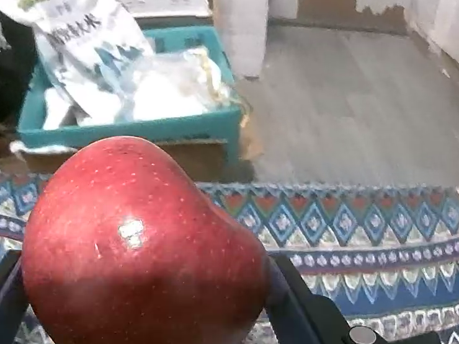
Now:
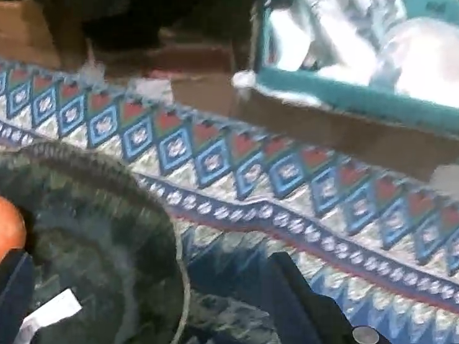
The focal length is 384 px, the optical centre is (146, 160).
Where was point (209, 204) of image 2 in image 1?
out of view
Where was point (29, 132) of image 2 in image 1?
out of view
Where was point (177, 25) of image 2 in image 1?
[9, 118]
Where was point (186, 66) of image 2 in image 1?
hidden
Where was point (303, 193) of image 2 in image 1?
[9, 202]
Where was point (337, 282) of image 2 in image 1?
hidden
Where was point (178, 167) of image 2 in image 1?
out of view
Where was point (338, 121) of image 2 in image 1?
hidden
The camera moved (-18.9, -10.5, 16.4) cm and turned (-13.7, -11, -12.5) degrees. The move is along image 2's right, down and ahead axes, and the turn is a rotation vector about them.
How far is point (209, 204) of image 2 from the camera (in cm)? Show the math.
In image 1: out of view, so can't triangulate
Depth ≈ 30.5 cm
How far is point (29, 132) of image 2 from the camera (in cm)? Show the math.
In image 1: out of view, so can't triangulate
Depth ≈ 37.2 cm
